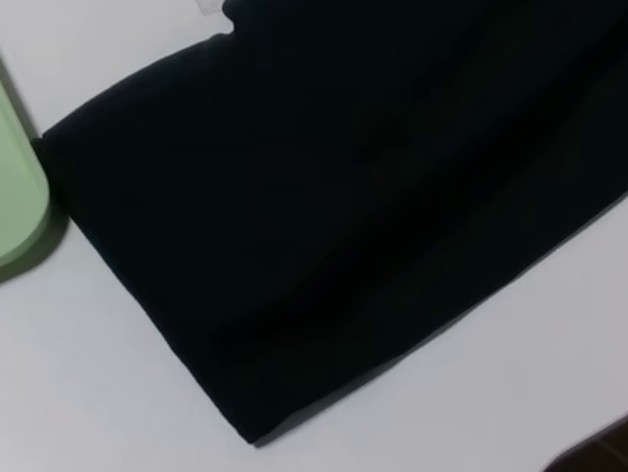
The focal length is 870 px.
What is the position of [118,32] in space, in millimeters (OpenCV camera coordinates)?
(-103, -108, 455)

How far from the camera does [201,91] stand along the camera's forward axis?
0.420 meters

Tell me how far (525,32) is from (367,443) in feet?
0.681

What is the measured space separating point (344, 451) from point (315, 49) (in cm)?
19.0

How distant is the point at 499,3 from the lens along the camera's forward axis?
0.426 meters

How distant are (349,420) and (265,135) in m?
0.136

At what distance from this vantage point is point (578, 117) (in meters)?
0.424

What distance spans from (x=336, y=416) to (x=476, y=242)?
0.337 ft

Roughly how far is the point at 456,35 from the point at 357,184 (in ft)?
0.290

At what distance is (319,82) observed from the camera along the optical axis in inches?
16.53

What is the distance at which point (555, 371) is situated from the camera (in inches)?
14.84

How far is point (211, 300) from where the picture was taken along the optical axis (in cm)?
37.9

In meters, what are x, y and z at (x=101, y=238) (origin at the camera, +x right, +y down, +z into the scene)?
(-0.096, 0.001, 0.391)

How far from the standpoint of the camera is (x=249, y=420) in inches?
14.11

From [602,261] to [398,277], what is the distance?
0.299 feet

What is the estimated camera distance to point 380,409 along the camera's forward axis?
1.203ft

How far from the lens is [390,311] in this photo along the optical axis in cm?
38.4

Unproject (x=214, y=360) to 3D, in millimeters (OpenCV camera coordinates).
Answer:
(-42, 52, 368)
